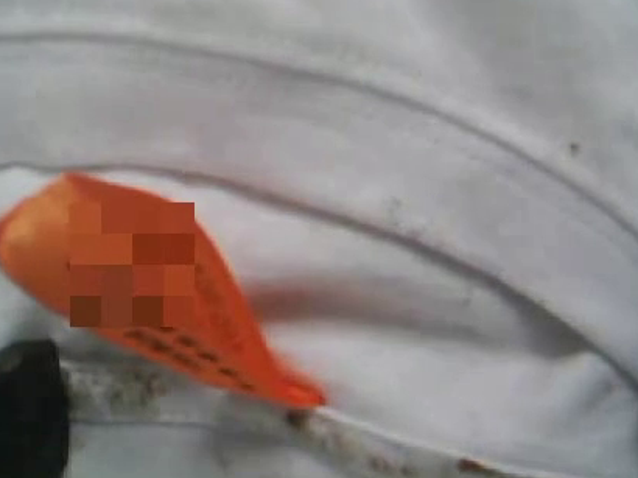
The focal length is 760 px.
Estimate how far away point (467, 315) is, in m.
0.114
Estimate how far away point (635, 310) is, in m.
0.114
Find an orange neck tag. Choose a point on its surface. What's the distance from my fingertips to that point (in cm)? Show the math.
Where the fingertips would meet: at (367, 392), depth ≈ 12.0 cm
Orange neck tag: at (142, 285), depth ≈ 10.2 cm
Forward = object depth − fingertip depth = 10.2 − 12.0 = -1.8 cm
Right of the fingertips ≈ -3.0 cm
Down from the fingertips ≈ -1.9 cm
Total distance = √(forward² + right² + down²) = √((-1.8)² + (-3.0)² + (-1.9)²) = 4.0 cm
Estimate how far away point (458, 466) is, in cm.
11.6
